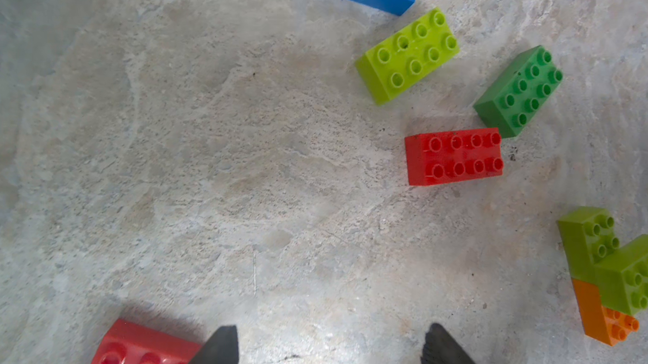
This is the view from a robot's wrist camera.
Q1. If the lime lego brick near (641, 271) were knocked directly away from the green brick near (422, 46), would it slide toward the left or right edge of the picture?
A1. right

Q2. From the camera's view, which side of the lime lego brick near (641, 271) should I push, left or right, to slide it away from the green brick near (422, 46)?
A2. left

